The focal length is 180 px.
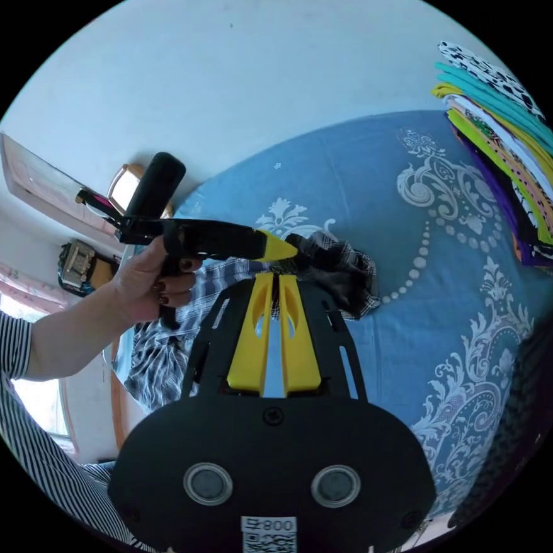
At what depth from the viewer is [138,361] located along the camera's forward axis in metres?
0.44

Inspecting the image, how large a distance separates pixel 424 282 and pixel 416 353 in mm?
87

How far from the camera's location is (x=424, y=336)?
0.16 meters

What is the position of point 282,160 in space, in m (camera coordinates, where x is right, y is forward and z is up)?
(0.017, 0.393, 0.291)

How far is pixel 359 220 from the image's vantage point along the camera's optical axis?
251mm

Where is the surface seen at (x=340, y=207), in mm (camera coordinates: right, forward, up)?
(108, 274, 116)

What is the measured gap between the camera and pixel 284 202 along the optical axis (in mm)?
340

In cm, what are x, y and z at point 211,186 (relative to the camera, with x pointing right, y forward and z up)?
(-22.4, 54.5, 31.5)

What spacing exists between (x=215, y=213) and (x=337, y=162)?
339 millimetres

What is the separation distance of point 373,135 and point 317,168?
0.16m

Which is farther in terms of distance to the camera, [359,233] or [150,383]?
[150,383]

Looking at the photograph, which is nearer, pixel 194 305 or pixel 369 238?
pixel 369 238

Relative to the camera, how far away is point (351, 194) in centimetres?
27.1

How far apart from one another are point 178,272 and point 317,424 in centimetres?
17.0

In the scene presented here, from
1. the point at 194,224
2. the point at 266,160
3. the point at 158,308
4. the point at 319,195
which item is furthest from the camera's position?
the point at 266,160

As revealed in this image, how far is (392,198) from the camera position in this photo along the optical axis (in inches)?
9.11

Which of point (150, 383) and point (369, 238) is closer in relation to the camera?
point (369, 238)

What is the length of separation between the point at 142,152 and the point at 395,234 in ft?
2.62

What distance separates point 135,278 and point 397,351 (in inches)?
11.37

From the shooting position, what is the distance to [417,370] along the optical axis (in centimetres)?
14.9

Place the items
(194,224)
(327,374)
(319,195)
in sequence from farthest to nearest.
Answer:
(319,195)
(194,224)
(327,374)

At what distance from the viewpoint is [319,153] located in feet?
1.12

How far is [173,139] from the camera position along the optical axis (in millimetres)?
413
